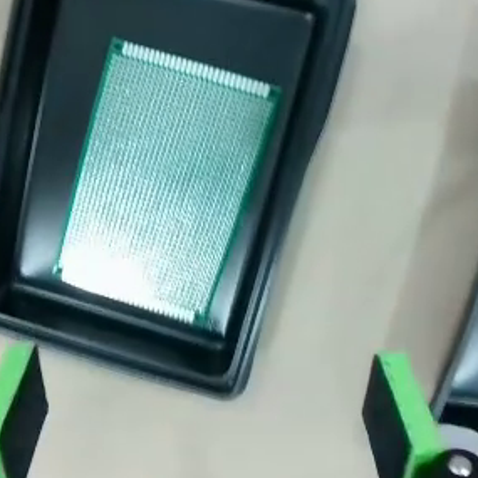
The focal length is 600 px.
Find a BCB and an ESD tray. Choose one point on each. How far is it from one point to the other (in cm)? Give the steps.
BCB: at (165, 185), depth ≈ 27.7 cm
ESD tray: at (4, 136), depth ≈ 25.4 cm
Gap in the image plane ≈ 7.3 cm
Depth gap = 27.7 - 25.4 = 2.3 cm
Total distance = sqrt(gap in the image plane^2 + depth gap^2) = sqrt(7.3^2 + 2.3^2) = 7.7 cm
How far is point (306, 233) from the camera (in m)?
0.274
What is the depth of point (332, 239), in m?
0.272
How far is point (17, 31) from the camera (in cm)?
24.2
